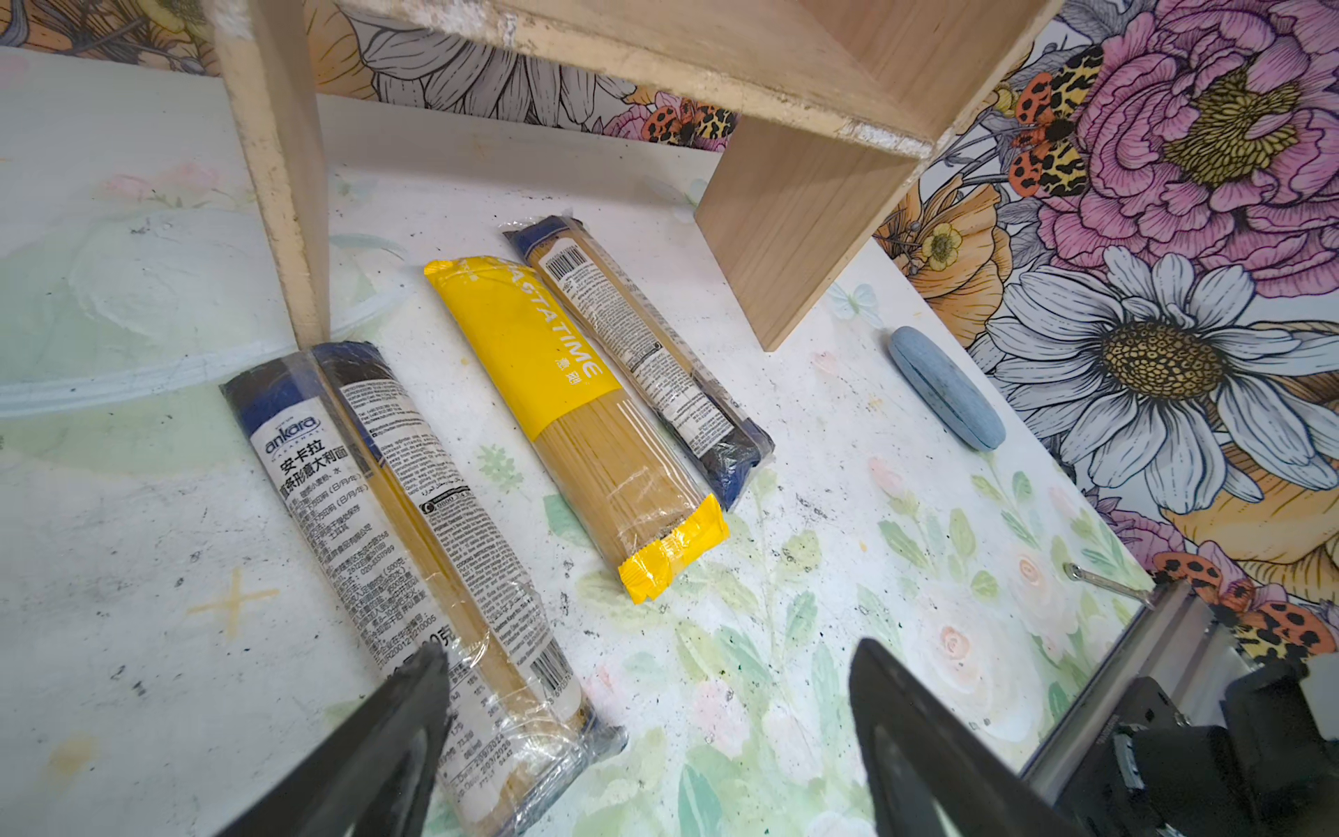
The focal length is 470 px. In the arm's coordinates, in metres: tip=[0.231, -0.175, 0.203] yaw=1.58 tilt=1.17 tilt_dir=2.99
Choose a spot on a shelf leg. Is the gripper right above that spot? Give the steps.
Shelf leg: at (802, 193)
Going straight down, the gripper lands at: (519, 747)
Gap right in the image ≈ 0.173 m
Gap up in the image ≈ 0.383 m
Image right, in the arm's axes = (cos(yaw), sin(yaw)) = (cos(1.58), sin(1.58)) = (-0.009, 1.000)
Image up, in the arm's axes = (-sin(yaw), cos(yaw)) = (-1.000, -0.009)
Move = gap right × image right + gap up × image up = 0.173 × (-0.009, 1.000) + 0.383 × (-1.000, -0.009) = (-0.385, 0.170) m
Target = tip + move = (0.231, -0.175) + (-0.385, 0.170) = (-0.154, -0.005) m
Distance to move = √((-0.385)² + 0.170²) = 0.421 m
Lined up (within 0.02 m)? 0.421 ≥ 0.02, so no
